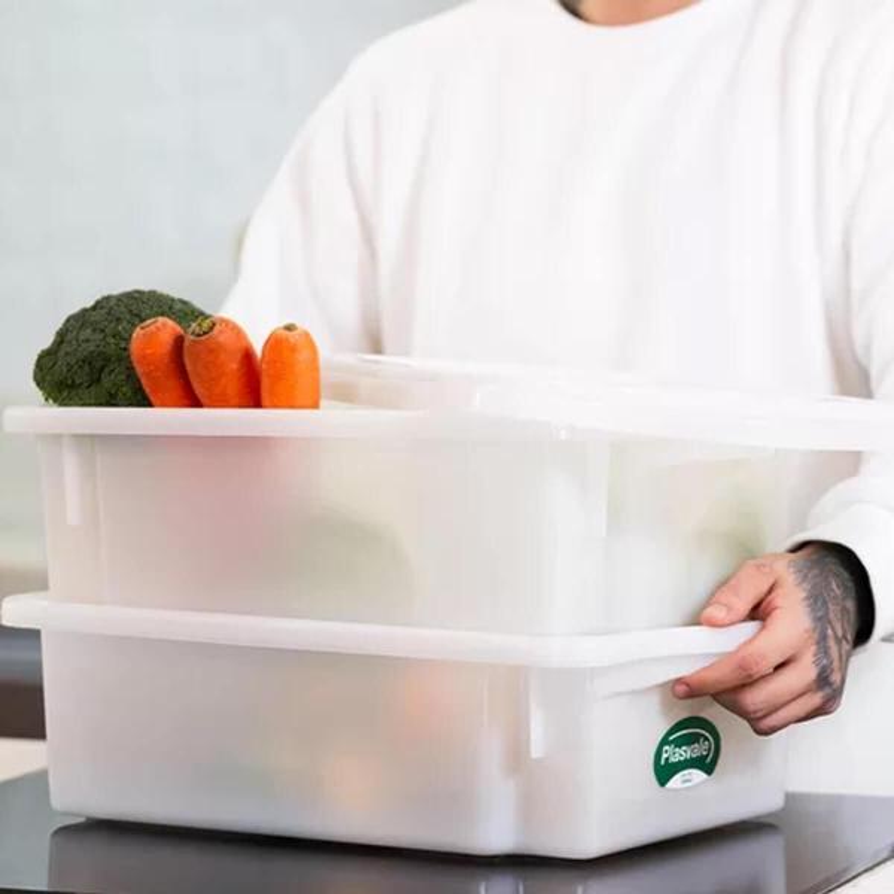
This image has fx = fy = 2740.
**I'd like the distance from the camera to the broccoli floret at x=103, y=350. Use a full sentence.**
Looking through the camera, the broccoli floret at x=103, y=350 is about 2.288 m away.

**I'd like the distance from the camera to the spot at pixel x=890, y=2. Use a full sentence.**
Looking through the camera, the spot at pixel x=890, y=2 is about 2.930 m away.

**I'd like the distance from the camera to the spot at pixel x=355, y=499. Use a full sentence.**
Looking through the camera, the spot at pixel x=355, y=499 is about 2.156 m away.

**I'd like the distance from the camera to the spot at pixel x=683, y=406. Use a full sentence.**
Looking through the camera, the spot at pixel x=683, y=406 is about 2.143 m away.

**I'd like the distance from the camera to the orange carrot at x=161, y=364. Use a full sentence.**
Looking through the camera, the orange carrot at x=161, y=364 is about 2.212 m away.

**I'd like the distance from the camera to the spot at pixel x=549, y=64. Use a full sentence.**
Looking through the camera, the spot at pixel x=549, y=64 is about 3.210 m away.

